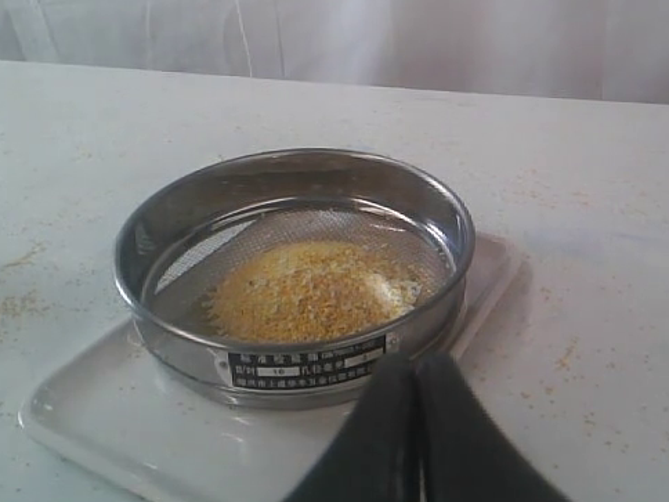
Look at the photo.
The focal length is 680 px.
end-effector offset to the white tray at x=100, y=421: left: 16 cm; down: 15 cm; forward: 20 cm
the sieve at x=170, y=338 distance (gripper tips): 24 cm
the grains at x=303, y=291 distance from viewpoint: 43 cm
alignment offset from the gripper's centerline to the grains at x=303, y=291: left: 6 cm; down: 11 cm
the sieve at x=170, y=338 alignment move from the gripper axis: left: 11 cm; down: 9 cm
